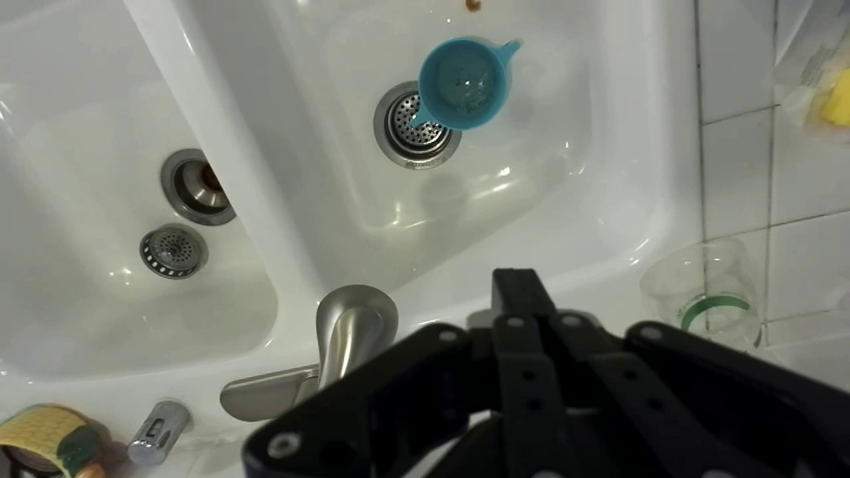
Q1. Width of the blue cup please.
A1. 3.9 inches

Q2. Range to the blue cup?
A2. 21.7 inches

